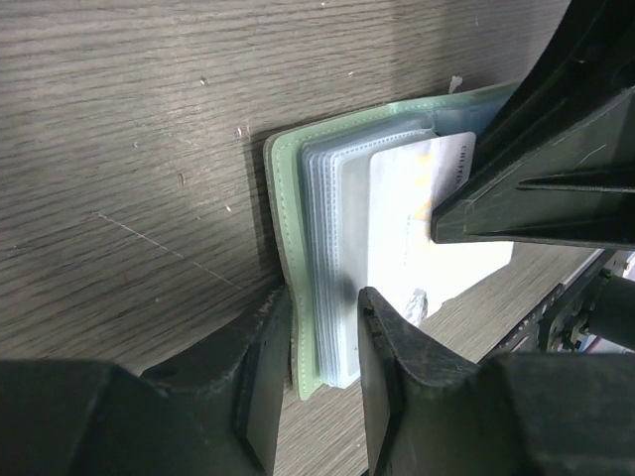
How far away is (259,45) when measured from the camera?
0.390ft

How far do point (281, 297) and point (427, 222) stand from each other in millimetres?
69

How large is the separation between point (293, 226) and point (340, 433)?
0.12 metres

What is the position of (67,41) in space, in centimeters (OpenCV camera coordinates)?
(-5.2, -4.1, 9.1)

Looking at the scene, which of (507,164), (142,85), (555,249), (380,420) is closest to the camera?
(380,420)

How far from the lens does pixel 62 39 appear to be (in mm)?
90

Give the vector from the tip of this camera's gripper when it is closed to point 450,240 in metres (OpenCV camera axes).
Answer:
(0.051, -0.018, 0.017)

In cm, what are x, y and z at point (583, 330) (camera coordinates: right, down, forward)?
(26.0, 9.0, 40.8)

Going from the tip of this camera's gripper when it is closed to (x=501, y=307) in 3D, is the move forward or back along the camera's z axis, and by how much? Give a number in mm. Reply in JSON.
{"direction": "forward", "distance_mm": 144}

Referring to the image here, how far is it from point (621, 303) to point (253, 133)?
400mm

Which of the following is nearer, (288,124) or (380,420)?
(380,420)

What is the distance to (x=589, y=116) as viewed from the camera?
0.432 ft

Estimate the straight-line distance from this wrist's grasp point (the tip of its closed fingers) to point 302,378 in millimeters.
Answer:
40

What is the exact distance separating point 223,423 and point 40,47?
83 millimetres

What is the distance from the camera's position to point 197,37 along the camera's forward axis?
0.11 metres

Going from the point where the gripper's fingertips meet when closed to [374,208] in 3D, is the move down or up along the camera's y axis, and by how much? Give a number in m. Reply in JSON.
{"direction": "up", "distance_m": 0.029}

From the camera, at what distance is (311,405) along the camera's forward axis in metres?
0.18

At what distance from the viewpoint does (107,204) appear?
4.15 inches

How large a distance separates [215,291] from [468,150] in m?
0.11

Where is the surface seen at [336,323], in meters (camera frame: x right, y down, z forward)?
(0.007, 0.031, 0.153)

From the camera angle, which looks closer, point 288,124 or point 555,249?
point 288,124

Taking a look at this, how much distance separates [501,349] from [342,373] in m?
0.20

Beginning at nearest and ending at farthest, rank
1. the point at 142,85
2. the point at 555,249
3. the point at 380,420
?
the point at 380,420
the point at 142,85
the point at 555,249

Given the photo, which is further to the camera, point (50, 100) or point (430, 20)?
point (430, 20)

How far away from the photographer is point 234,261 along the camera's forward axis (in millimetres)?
135

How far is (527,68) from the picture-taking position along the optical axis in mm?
219

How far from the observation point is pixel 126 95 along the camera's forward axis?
101 millimetres
